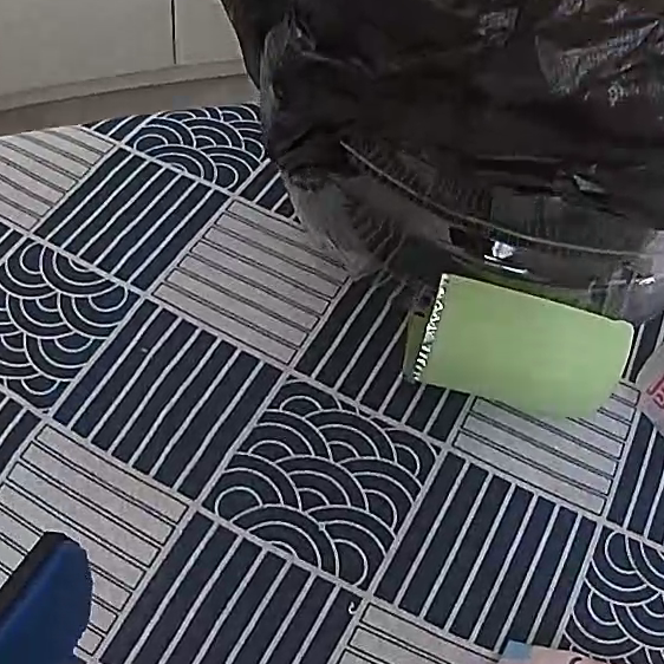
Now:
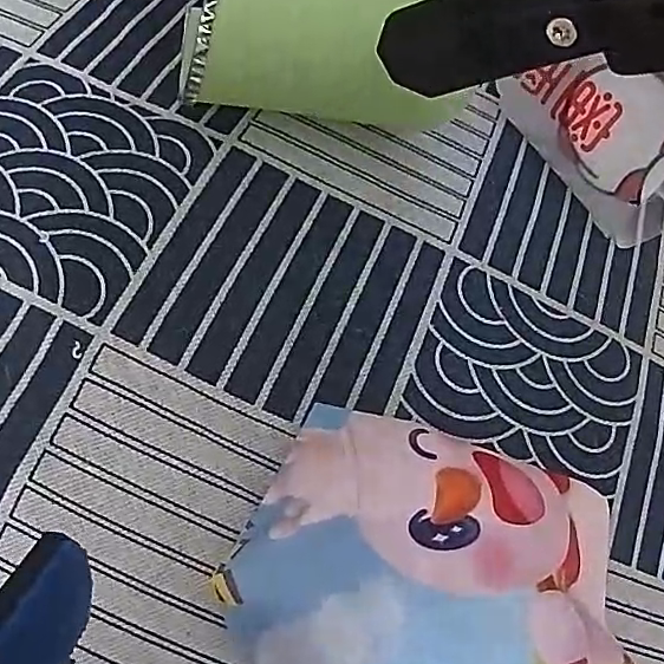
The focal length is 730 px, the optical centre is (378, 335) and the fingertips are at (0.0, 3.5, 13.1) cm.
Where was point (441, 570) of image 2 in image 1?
out of view
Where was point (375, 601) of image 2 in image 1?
out of view
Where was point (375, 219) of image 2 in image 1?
[548, 501]
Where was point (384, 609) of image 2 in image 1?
out of view
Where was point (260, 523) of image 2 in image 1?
out of view
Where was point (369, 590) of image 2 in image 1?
out of view
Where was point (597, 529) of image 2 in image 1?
out of view
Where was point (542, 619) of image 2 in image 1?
out of view
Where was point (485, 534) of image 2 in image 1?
out of view
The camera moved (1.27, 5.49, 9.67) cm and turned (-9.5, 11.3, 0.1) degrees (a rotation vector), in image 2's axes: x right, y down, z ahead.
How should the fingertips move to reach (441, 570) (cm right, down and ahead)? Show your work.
Same point in image 1: out of view, so can't triangulate
Depth by eye ≈ 14.6 cm
Right of the camera ≈ 1.3 cm
Down from the camera ≈ 4.9 cm
Offset = (right, down, depth) - fingertips = (1.3, 4.9, 14.6) - (0.0, 3.5, 13.1) = (1.3, 1.4, 1.5) cm
Between the fingers? maybe
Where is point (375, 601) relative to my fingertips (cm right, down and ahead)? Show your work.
Same point in image 1: out of view, so can't triangulate
Depth by eye ≈ 14.0 cm
Right of the camera ≈ -0.1 cm
Down from the camera ≈ 5.4 cm
Offset = (right, down, depth) - fingertips = (-0.1, 5.4, 14.0) - (0.0, 3.5, 13.1) = (-0.1, 1.9, 0.9) cm
Between the fingers? no
